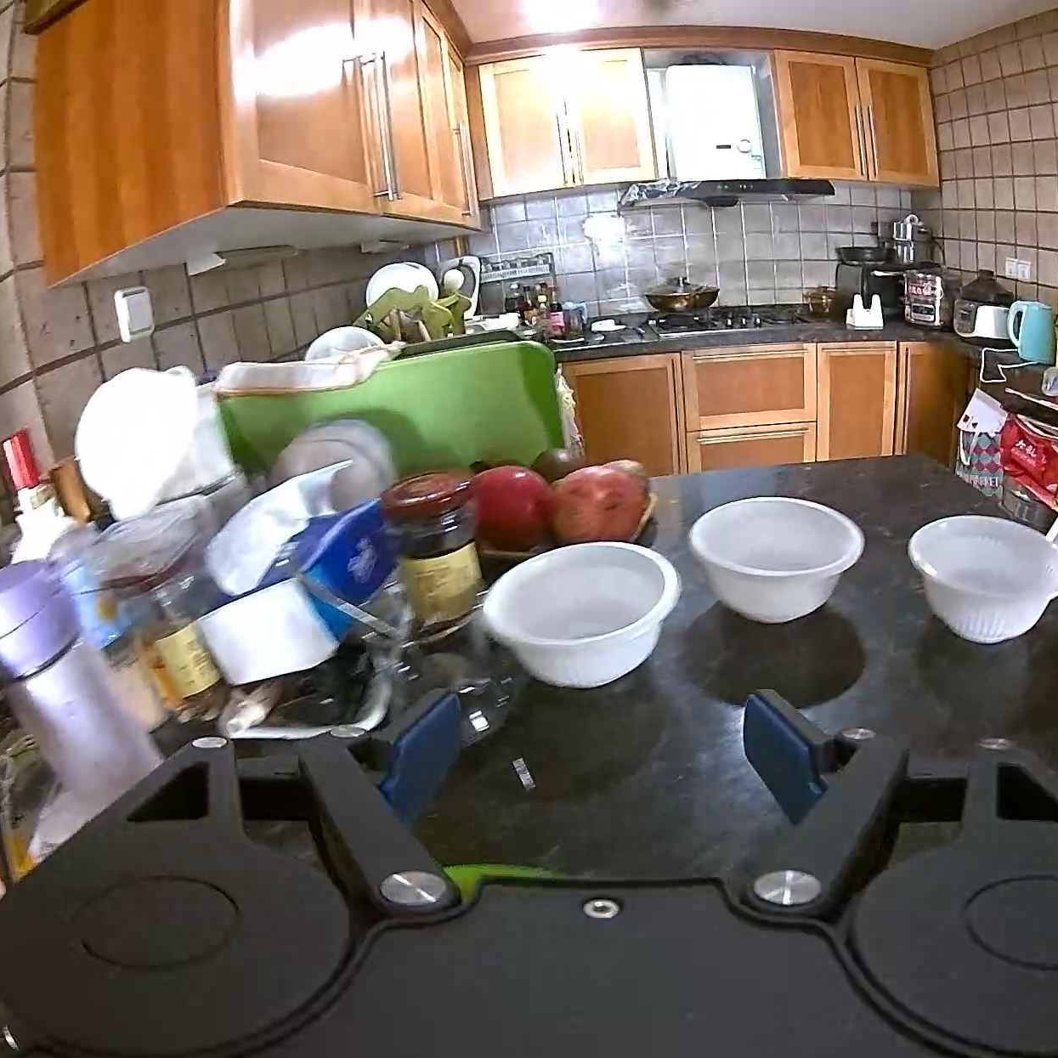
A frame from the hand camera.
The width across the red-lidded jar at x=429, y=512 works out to 0.052 metres.
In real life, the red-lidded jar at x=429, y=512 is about 0.097 metres long.
